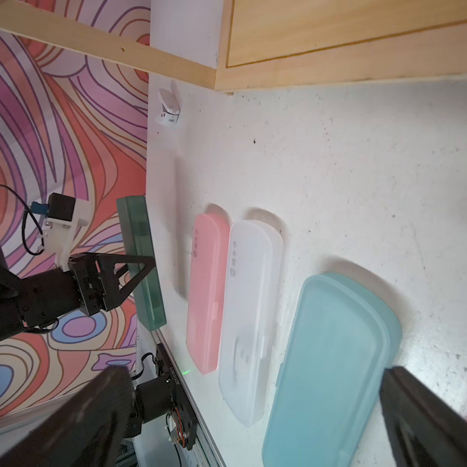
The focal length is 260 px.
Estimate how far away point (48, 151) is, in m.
0.54
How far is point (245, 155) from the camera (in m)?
0.29
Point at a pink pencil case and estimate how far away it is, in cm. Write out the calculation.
Position in the image: (211, 230)
Edge pixels: (200, 372), (212, 213)
Size in the image = √((212 - 200)² + (372 - 213)²) = 159 px
Physical size ≈ 22.0 cm
Depth = focal length × physical size / size in the image = 260 × 22.0 / 159 = 36.0 cm
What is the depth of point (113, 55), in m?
0.23
